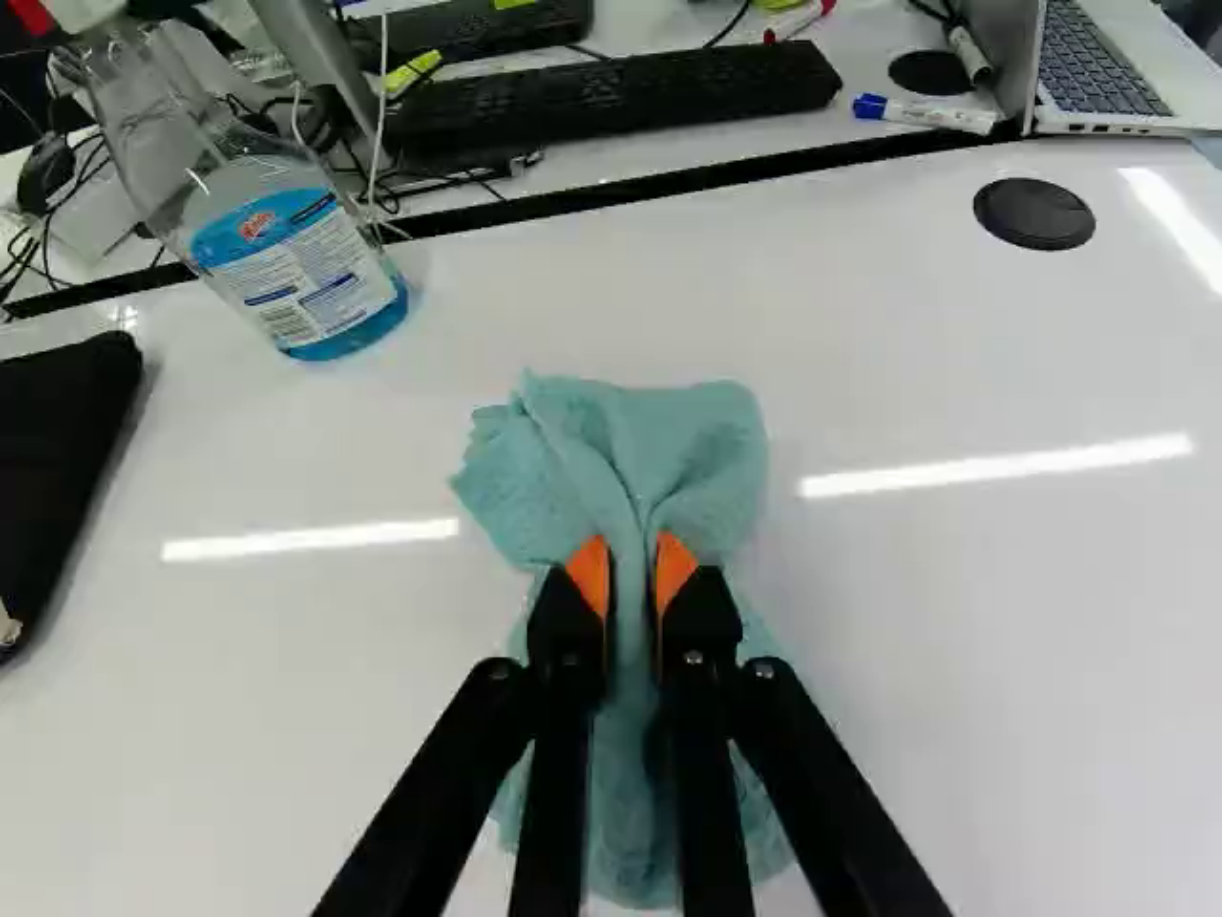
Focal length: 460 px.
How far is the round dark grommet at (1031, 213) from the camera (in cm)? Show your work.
Physical size ≈ 9.1 cm
Edge pixels: (976, 213), (1093, 213)
Size in the image = 1093 − 976 = 117 px
Depth = focal length × physical size ÷ size in the image = 460 × 9.1 ÷ 117 = 35.8 cm
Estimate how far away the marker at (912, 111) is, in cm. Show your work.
Physical size ≈ 12.1 cm
Edge pixels: (853, 104), (995, 123)
Size in the image = √((995 − 853)² + (123 − 104)²) = 143 px
Depth = focal length × physical size ÷ size in the image = 460 × 12.1 ÷ 143 = 38.9 cm
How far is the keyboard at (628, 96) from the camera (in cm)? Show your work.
Physical size ≈ 43.6 cm
Edge pixels: (388, 127), (833, 70)
Size in the image = √((833 − 388)² + (127 − 70)²) = 449 px
Depth = focal length × physical size ÷ size in the image = 460 × 43.6 ÷ 449 = 44.7 cm
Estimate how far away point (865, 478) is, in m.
0.280
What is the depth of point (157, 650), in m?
0.279
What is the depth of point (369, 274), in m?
0.340
